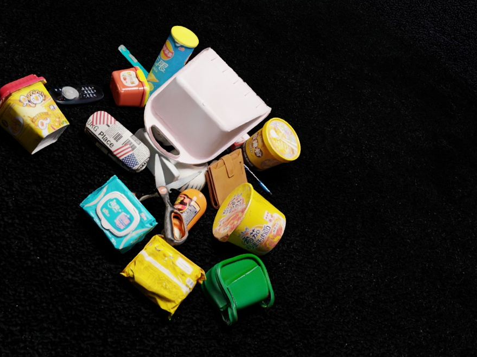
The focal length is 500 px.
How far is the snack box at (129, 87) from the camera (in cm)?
122.9
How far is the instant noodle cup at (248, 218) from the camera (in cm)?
107.9
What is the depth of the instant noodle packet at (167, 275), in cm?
92.3
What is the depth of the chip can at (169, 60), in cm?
123.2
